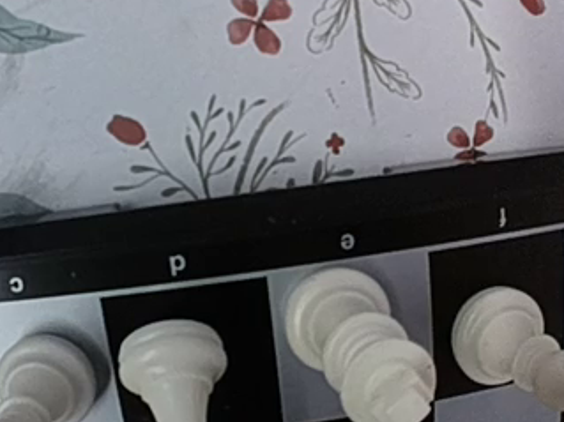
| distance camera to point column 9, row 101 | 11.7 cm |
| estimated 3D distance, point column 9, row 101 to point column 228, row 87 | 4.7 cm |
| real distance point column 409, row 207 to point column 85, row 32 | 7.5 cm |
